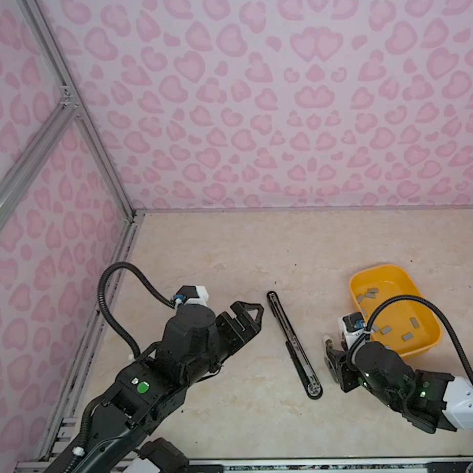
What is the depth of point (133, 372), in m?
0.52
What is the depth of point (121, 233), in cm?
124.1
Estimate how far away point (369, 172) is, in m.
1.17
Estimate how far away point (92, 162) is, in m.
1.08
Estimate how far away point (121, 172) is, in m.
1.16
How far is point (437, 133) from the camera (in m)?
1.07
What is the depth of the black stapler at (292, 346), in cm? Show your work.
Opposite edges: (266, 295), (318, 398)
True span ≈ 28.0 cm
Span in the image = √((318 - 266)² + (398 - 295)²) = 115 px
Focal length ≈ 380 px
Distance = focal length × true span / span in the image = 380 × 28.0 / 115 = 92.5 cm
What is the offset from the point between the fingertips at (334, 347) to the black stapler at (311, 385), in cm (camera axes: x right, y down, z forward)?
-4.9, 8.9, 2.1
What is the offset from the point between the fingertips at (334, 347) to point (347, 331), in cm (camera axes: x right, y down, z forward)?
1.3, -5.8, -9.9
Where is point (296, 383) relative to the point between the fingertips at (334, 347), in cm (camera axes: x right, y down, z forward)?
-8.2, 9.5, 4.4
